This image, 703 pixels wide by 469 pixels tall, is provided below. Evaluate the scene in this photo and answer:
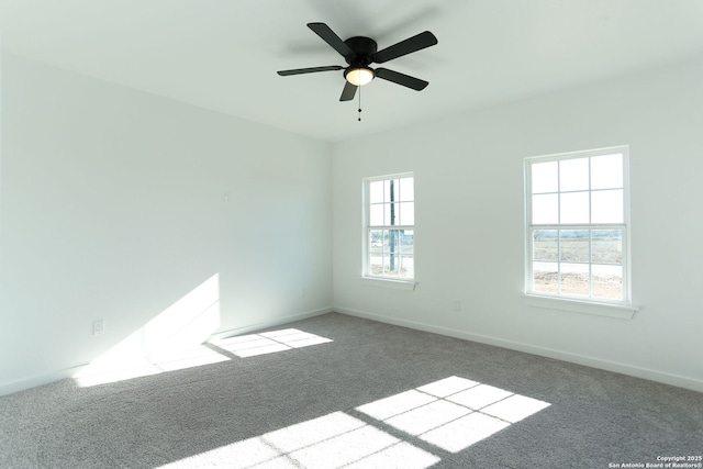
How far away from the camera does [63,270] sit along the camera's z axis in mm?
2963

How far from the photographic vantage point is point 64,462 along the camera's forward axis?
75.0 inches

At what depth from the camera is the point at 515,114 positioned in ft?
12.1

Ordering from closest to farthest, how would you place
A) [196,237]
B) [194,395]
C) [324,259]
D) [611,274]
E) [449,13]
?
[449,13], [194,395], [611,274], [196,237], [324,259]

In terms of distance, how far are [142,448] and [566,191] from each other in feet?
13.3

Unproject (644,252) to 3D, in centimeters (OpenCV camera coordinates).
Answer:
(252, 15, 299)

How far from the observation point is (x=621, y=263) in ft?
10.3

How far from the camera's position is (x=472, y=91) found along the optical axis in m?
3.41

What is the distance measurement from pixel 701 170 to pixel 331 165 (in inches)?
164

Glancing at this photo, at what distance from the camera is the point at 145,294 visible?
345 cm

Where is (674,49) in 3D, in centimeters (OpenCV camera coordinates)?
(244, -139, 262)

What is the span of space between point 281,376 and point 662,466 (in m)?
2.57

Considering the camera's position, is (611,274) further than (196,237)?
No

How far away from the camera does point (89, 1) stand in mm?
2125

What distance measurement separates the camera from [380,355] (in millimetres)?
3533

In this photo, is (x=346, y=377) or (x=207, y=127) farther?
(x=207, y=127)

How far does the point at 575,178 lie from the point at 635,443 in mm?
2314

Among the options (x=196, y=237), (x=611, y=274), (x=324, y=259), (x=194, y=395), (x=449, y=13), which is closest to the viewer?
(x=449, y=13)

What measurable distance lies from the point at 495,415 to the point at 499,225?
6.74ft

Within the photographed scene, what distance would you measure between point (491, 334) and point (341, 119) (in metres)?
3.07

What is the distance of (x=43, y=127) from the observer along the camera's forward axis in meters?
2.88

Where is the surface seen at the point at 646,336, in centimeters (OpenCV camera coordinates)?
(252, 87, 297)

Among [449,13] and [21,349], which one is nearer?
[449,13]
